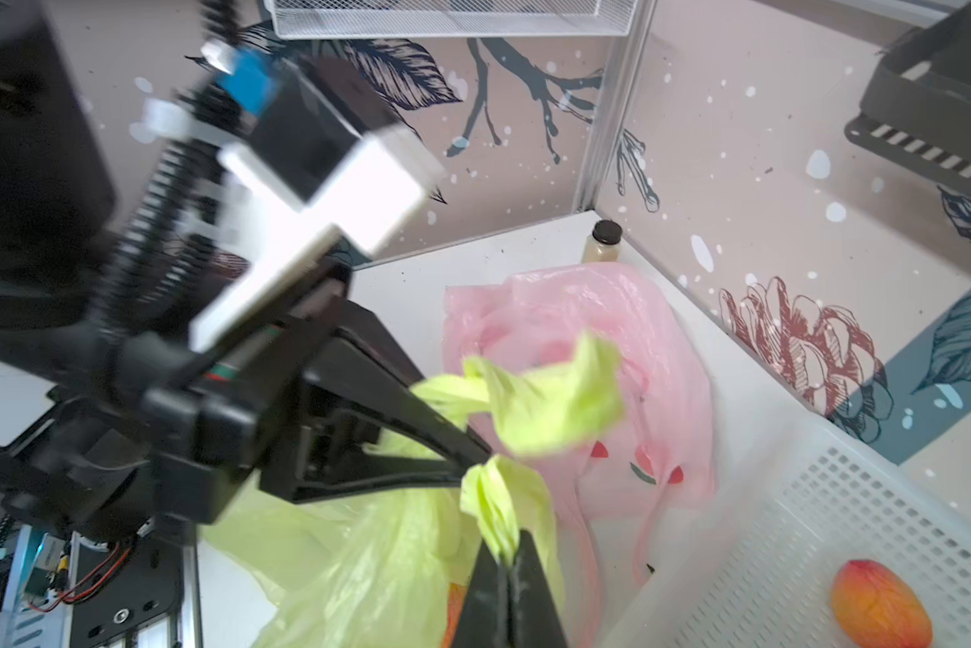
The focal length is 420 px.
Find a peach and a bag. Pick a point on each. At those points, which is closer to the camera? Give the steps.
Peach: pixel (883, 618), depth ≈ 35.7 cm
Bag: pixel (515, 323), depth ≈ 61.0 cm
Depths: 35.7 < 61.0
Closer to the camera: peach
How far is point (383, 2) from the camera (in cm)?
48.0
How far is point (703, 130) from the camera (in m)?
0.664
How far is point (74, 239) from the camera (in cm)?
13.3
